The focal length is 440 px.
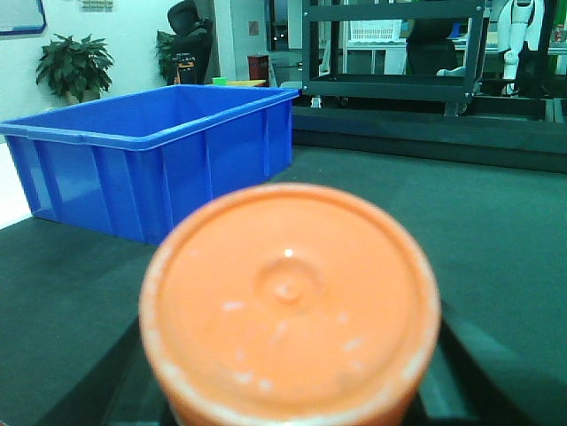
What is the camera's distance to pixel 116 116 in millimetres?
925

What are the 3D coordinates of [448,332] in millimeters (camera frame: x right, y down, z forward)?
(33, 27, 89)

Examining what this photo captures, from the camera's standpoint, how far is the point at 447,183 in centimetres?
86.1

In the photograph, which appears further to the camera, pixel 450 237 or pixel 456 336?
pixel 450 237

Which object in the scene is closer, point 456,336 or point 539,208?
point 456,336

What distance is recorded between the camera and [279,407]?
0.07 meters

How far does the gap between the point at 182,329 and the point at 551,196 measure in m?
0.87

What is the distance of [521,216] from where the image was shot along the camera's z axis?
2.355 feet

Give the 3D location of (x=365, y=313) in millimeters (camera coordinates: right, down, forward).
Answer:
(15, 20, 78)

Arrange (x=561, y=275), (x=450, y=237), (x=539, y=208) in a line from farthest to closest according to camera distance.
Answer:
(x=539, y=208) → (x=450, y=237) → (x=561, y=275)

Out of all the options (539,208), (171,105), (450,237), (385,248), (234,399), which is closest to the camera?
(234,399)

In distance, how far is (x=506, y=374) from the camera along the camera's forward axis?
2.87 inches

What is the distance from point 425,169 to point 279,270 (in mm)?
913

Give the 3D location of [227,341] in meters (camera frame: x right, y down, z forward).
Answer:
(-0.010, 0.024, 0.075)

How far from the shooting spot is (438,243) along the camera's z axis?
0.64 m

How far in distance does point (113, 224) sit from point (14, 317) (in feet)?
0.67

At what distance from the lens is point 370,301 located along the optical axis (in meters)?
0.08

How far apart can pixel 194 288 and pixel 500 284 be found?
1.801 ft

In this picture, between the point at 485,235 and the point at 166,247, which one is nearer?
the point at 166,247

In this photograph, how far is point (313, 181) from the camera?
0.89m

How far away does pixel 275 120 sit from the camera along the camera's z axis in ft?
2.92

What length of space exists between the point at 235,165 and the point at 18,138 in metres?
0.35
